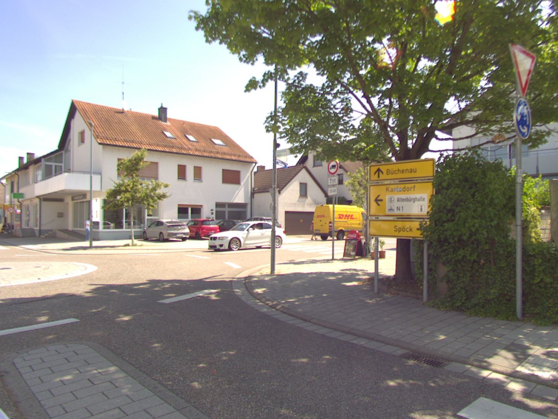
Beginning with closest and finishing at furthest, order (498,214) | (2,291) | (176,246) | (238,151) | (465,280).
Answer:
(498,214), (465,280), (2,291), (176,246), (238,151)

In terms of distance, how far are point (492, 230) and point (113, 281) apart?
8.61 meters

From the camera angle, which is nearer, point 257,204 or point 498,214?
point 498,214

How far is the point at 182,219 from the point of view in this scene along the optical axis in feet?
105

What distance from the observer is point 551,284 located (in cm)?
574

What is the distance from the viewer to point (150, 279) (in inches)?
410

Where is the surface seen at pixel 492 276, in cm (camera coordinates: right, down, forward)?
(355, 108, 633)

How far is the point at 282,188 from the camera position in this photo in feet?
110

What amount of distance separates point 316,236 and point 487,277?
23.0 metres

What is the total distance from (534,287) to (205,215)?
29003 millimetres

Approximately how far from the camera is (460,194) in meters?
6.37

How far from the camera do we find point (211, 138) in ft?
124

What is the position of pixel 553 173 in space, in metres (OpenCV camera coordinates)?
(12.80, -1.64, 17.66)

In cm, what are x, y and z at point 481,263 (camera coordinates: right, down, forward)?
(348, 90, 654)

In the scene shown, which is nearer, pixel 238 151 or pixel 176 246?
pixel 176 246

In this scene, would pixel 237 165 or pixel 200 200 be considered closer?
pixel 200 200

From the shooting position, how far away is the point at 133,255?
722 inches

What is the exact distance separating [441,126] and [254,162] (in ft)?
98.0

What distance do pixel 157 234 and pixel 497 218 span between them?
23.5m

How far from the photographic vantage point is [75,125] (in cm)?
3380

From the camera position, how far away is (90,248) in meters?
23.8

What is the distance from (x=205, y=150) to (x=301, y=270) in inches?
941

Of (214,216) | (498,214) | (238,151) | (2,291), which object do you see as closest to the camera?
(498,214)
